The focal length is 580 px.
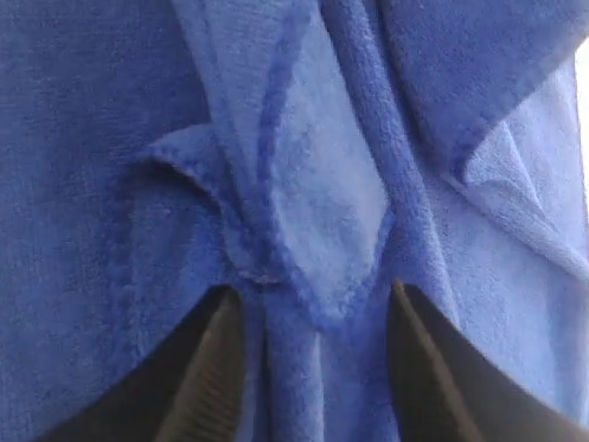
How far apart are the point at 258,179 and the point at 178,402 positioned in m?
0.048

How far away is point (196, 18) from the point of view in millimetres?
127

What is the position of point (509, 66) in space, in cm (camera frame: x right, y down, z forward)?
(5.7, -4.1, 15.1)

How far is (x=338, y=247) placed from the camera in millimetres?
131

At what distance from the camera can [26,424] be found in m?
0.119

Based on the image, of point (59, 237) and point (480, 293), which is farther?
point (480, 293)

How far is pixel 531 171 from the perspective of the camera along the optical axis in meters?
0.223

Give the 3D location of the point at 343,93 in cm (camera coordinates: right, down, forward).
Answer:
(1.3, -3.3, 14.9)

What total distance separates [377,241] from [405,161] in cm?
2.9

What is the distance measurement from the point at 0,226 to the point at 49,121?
0.075ft

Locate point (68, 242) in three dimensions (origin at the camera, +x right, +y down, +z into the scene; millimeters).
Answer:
(-46, 4, 122)

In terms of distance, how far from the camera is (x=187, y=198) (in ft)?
0.434

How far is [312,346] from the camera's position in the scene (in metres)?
0.135

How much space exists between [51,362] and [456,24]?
0.128 m

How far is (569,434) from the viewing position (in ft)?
0.228

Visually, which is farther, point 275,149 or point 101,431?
point 275,149

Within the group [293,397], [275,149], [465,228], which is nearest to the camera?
[275,149]

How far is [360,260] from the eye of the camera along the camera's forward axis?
0.136m

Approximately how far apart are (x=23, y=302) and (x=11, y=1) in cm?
5.9

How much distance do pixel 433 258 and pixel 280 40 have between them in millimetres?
85

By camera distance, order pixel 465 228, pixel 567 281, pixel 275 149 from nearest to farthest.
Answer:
pixel 275 149, pixel 465 228, pixel 567 281

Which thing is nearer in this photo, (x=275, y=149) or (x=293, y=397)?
(x=275, y=149)

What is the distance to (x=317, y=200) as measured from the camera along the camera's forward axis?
126 mm
